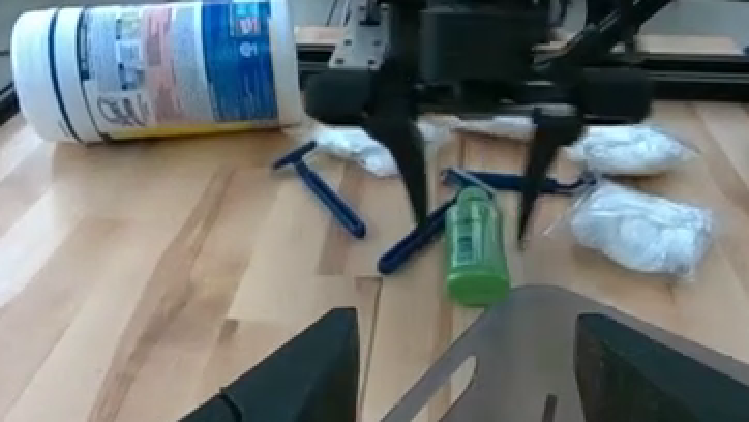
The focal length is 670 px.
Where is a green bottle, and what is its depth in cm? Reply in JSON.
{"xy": [472, 247], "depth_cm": 40.1}
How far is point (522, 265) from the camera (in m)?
0.43
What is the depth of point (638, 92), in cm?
35.0
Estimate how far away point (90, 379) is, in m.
0.35
